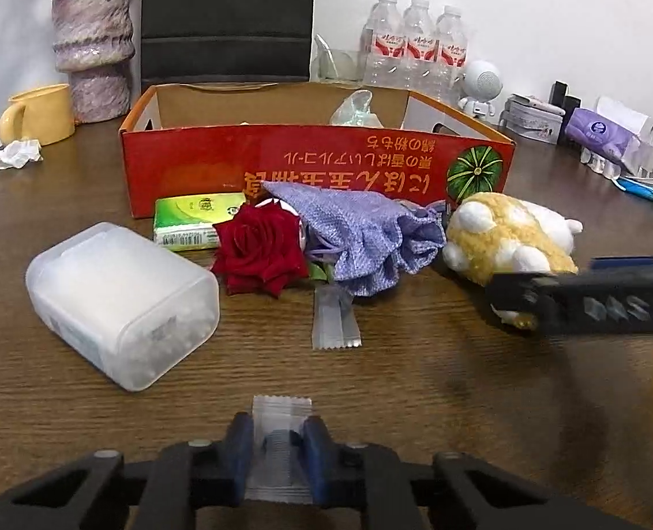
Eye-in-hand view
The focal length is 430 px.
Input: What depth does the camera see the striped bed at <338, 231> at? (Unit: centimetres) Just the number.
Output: Not in the image
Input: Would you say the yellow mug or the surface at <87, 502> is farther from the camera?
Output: yellow mug
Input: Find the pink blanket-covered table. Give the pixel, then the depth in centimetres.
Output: Not found
